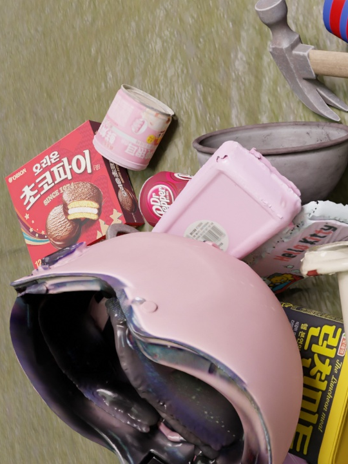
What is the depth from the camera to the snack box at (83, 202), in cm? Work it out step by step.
Opposite edges: (16, 214), (127, 171)
True size parallel to the image plane ≈ 14.7 cm
Apparent size = sqrt((127 - 16)^2 + (214 - 171)^2) = 119 px
Focal length ≈ 590 px
Depth = focal length * true size / apparent size = 590 * 14.7 / 119 = 72.9 cm
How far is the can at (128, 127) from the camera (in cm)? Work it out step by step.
Opposite edges: (150, 95), (114, 163)
True size parallel to the image plane ≈ 8.7 cm
Apparent size = sqrt((150 - 114)^2 + (163 - 95)^2) = 77 px
Depth = focal length * true size / apparent size = 590 * 8.7 / 77 = 66.7 cm
